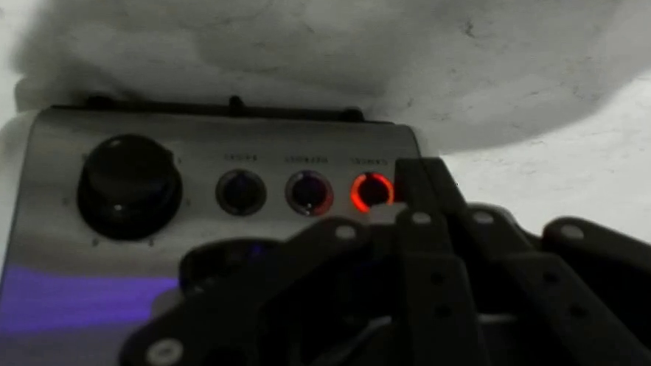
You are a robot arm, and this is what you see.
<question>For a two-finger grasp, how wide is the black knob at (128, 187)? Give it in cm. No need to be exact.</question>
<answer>I'd say 3 cm.</answer>
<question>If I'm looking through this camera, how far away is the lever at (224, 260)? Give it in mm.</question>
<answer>Somewhere near 156 mm.</answer>
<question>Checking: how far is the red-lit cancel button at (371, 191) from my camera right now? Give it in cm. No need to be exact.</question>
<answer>It's about 19 cm away.</answer>
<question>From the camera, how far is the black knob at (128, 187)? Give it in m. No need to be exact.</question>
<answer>It's 0.16 m away.</answer>
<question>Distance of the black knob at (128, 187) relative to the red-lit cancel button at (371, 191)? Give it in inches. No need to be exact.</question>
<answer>Estimated: 3 in.</answer>
